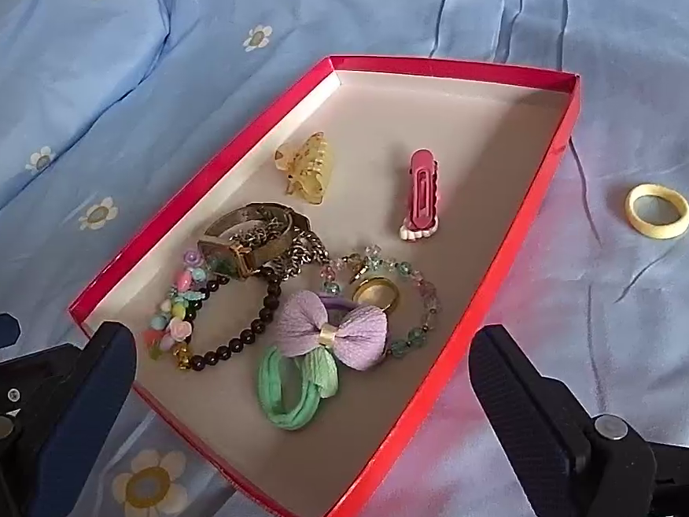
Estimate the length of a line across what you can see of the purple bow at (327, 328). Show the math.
Real size ~ 4.8 cm
Endpoints: (275, 319), (385, 339)
Apparent size = sqrt((385 - 275)**2 + (339 - 319)**2) = 112 px
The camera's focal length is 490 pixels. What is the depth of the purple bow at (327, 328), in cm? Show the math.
Distance from the camera = focal length * real size / apparent size = 490 * 4.8 / 112 = 21.0 cm
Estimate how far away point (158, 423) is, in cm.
22.5
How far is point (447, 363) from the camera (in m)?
0.173
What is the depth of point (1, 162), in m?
0.580
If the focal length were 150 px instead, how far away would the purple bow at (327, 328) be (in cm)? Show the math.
Distance from the camera = focal length * real size / apparent size = 150 * 4.8 / 112 = 6.4 cm
